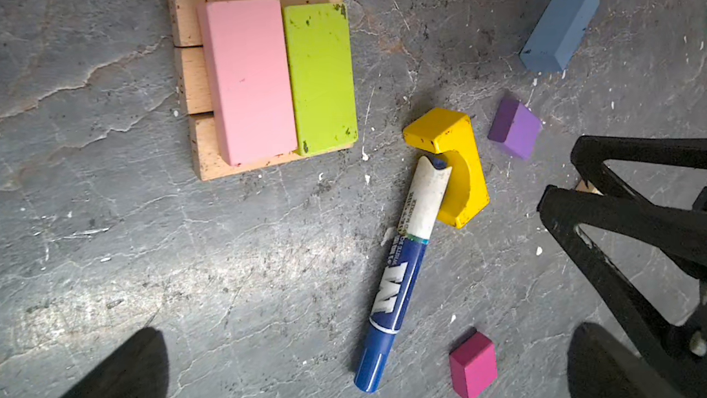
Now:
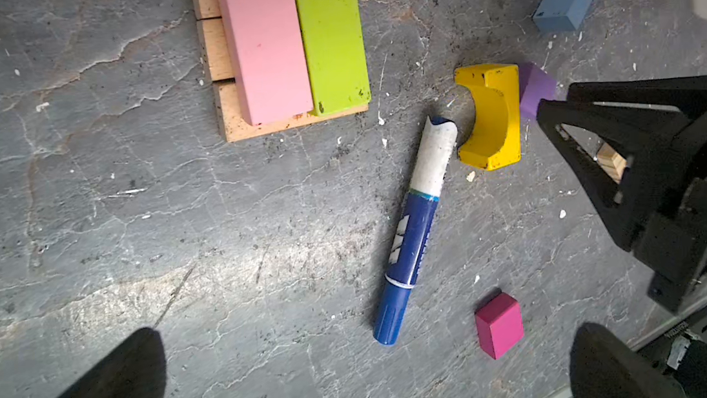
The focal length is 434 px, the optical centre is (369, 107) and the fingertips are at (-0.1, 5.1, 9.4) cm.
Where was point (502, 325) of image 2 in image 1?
[476, 367]
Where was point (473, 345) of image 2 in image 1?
[446, 387]
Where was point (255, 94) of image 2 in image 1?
[236, 132]
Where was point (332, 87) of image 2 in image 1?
[318, 125]
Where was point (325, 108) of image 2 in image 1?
[309, 148]
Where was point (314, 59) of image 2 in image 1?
[301, 95]
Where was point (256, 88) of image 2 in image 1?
[237, 126]
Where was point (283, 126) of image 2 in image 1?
[263, 164]
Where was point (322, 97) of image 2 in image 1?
[307, 135]
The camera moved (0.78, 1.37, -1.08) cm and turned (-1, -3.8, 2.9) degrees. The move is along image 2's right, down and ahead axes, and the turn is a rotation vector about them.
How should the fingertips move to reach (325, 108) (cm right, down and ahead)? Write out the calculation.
In image 1: (309, 148)
Lens distortion: small, but non-square pixels can throw off triangulation
Estimated depth: about 20.3 cm
Right of the camera = (x - centre x) * depth / focal length = (325 - 369) * 20.3 / 434 = -2.1 cm
Down from the camera = (y - centre y) * depth / focal length = (108 - 107) * 20.3 / 434 = 0.0 cm
From the fingertips = (right, down, depth) - fingertips = (-2.1, 0.0, 20.3) - (-0.1, 5.1, 9.4) = (-2.0, -5.1, 10.9) cm
Between the fingers? no
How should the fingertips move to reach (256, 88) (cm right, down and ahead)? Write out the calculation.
In image 1: (237, 126)
Lens distortion: small, but non-square pixels can throw off triangulation
Estimated depth: about 18.5 cm
Right of the camera = (x - centre x) * depth / focal length = (256 - 369) * 18.5 / 434 = -4.8 cm
Down from the camera = (y - centre y) * depth / focal length = (88 - 107) * 18.5 / 434 = -0.8 cm
From the fingertips = (right, down, depth) - fingertips = (-4.8, -0.8, 18.5) - (-0.1, 5.1, 9.4) = (-4.7, -5.9, 9.1) cm
Between the fingers? no
